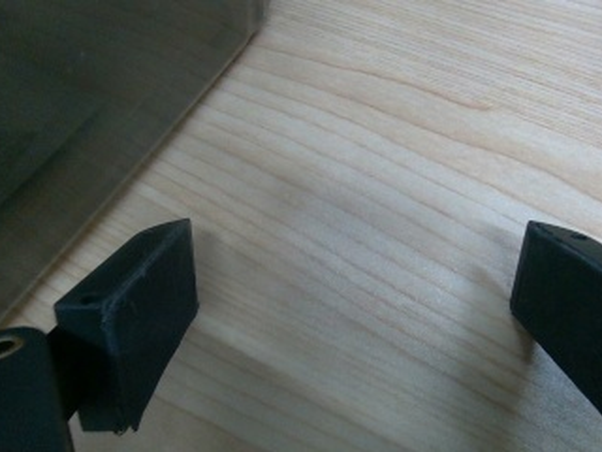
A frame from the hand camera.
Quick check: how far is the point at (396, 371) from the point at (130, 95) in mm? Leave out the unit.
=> 87
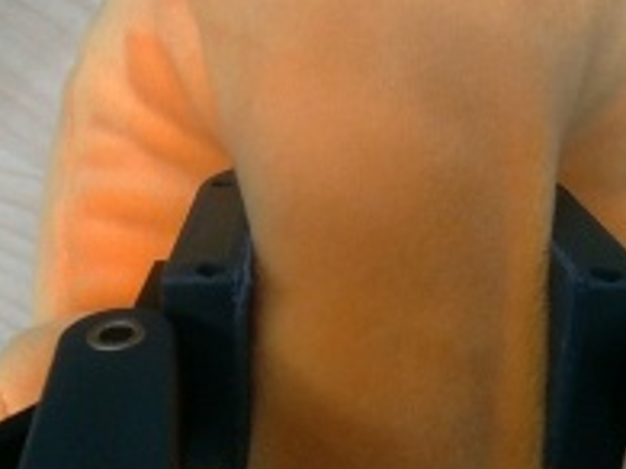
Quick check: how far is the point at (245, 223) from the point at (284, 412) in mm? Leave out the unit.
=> 23
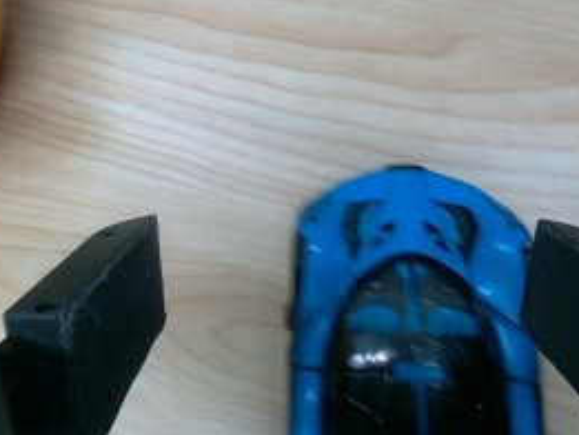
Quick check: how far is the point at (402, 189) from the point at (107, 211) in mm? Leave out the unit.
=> 102
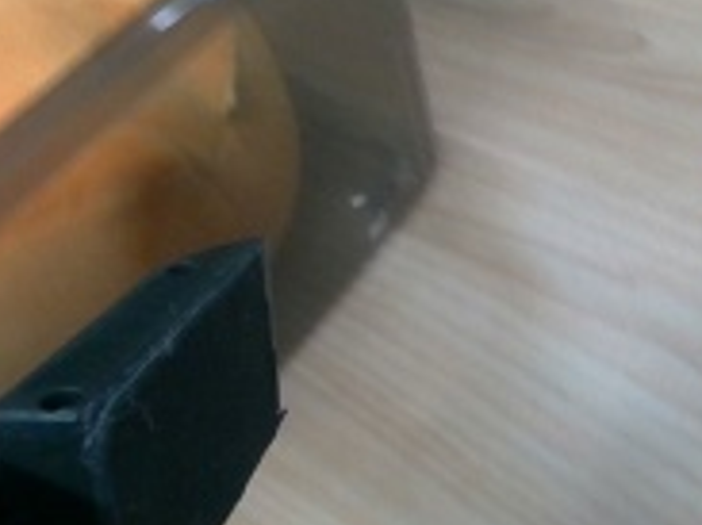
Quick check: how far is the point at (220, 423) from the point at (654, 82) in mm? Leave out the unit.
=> 246
